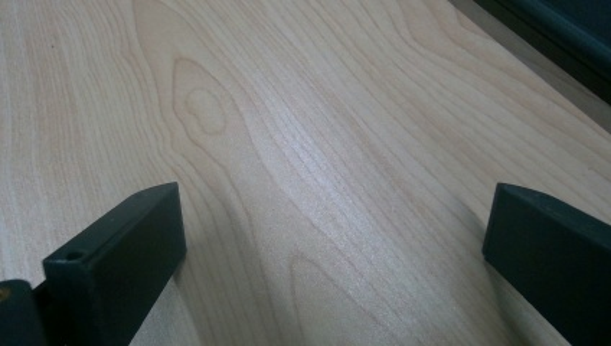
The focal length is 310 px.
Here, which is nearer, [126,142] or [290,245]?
[290,245]

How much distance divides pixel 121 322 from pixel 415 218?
0.326ft

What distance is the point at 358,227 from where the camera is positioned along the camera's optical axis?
119 mm

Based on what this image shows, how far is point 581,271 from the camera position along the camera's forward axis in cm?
6.2

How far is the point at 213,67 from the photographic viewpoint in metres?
0.162

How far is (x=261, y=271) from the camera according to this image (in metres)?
0.112

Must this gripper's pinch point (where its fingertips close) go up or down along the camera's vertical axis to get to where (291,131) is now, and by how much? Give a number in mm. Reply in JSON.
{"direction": "up", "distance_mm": 25}

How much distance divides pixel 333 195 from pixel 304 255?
0.088ft

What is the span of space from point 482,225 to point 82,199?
0.158 m

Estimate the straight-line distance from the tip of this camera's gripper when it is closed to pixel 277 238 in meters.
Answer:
0.027

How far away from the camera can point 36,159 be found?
0.447 ft

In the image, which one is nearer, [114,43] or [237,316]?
[237,316]

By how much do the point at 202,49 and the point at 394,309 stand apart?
0.154 meters

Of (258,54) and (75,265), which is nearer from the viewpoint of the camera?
(75,265)

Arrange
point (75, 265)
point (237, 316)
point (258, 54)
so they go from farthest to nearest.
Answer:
point (258, 54) > point (237, 316) > point (75, 265)

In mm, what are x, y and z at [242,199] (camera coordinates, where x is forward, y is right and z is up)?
(125, -25, -11)

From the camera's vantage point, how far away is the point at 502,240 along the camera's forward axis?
84 millimetres

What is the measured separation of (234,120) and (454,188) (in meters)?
0.100

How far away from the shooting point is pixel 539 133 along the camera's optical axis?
13.8 cm

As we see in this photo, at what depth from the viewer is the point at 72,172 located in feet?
0.435

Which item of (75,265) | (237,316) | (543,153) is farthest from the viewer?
(543,153)

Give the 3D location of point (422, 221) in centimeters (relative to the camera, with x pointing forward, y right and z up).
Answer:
(12.0, 4.5, -1.9)

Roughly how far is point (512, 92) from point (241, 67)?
5.27 inches

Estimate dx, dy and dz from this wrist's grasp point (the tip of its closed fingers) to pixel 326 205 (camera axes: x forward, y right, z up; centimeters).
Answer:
(1.1, 0.0, -0.6)

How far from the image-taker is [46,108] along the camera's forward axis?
150mm

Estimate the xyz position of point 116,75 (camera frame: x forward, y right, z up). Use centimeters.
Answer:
(16.0, -9.7, 5.0)

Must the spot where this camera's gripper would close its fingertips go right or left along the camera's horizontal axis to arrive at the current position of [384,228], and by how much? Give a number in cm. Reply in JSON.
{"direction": "right", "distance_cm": 2.1}
